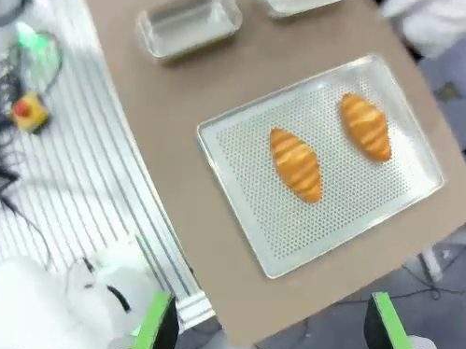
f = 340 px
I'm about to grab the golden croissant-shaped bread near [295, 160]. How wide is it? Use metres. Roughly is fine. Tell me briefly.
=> 0.07 m, roughly.
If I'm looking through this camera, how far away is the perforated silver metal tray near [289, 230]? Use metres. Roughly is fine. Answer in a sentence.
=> The camera is 0.60 m from the perforated silver metal tray near [289, 230].
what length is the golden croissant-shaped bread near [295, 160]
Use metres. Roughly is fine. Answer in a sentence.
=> I make the golden croissant-shaped bread near [295, 160] about 0.13 m.
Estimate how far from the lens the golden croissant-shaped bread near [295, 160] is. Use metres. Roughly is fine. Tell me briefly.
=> 0.56 m or so.
